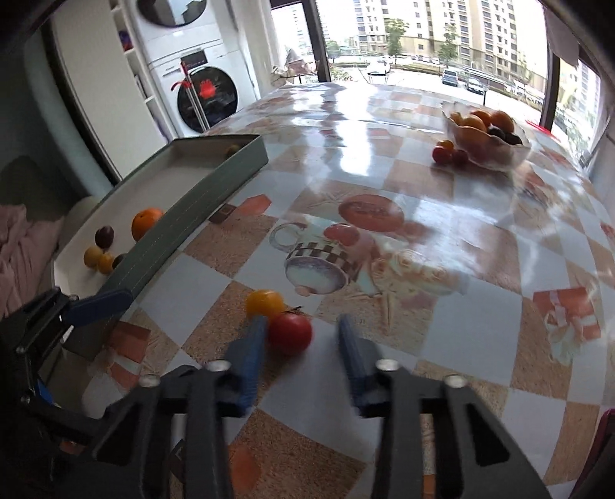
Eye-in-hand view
Camera distance of the spot at [176, 162]? Give it in m. Leave out the unit.
0.325

What's the depth of the spot at [207, 426] in this frame? Give it in m. Leave out the unit.
0.050

How far away does the spot at [288, 396] sit from the point where this was shot? Give it in m. Leave out the unit.
0.111

Need to know the nearer one: the spot at [148, 176] or the spot at [165, 114].
spot at [148, 176]

Please report the distance between the lens and the spot at [384, 342]. Give it in m. Leave out the unit.
0.119

Distance of the spot at [266, 171] relative to the spot at [148, 176]? Give it in m. Leave out the unit.
0.222

How far into the scene is the spot at [266, 171], counting from the camera? Give it in m. Leave out the unit.
0.248

